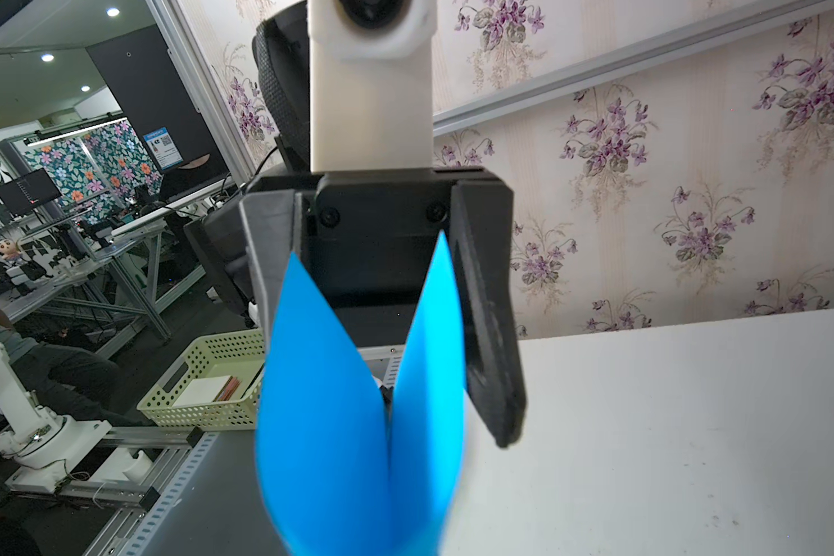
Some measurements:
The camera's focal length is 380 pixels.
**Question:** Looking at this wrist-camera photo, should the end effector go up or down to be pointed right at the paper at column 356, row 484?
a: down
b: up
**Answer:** b

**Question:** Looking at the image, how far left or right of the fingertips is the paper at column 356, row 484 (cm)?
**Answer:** Left: 0.5 cm

